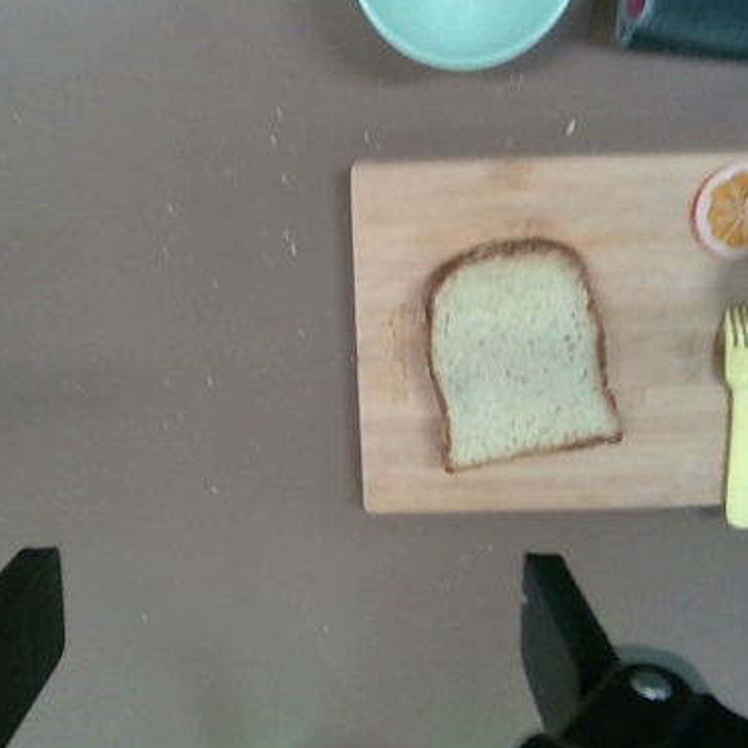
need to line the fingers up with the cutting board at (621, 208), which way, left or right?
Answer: right
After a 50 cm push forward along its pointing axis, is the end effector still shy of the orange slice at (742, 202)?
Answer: No.
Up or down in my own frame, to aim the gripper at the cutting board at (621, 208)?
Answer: up
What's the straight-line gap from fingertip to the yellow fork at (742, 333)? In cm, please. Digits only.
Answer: 40.4
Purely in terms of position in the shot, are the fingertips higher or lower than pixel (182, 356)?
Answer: Lower.
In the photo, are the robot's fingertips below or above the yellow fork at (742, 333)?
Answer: Below.
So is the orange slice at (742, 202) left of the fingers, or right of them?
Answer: right
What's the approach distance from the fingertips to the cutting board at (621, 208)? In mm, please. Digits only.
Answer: 309
